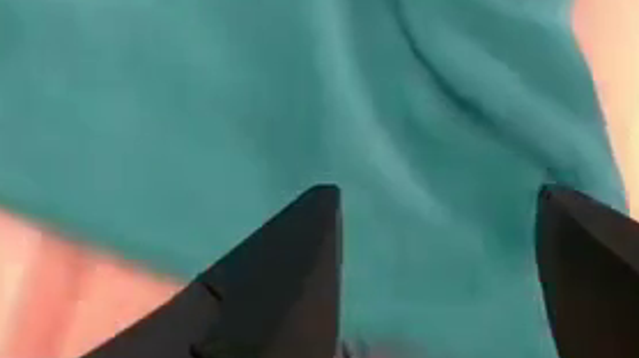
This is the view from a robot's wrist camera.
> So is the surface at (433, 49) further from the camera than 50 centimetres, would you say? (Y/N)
N.
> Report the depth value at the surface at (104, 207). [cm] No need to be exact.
~21 centimetres.
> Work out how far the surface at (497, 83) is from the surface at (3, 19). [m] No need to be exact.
~0.15 metres.
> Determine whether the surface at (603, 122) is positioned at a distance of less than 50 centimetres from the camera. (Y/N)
Y.
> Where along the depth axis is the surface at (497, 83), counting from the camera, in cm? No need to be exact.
~24 centimetres.
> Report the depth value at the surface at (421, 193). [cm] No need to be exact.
~23 centimetres.
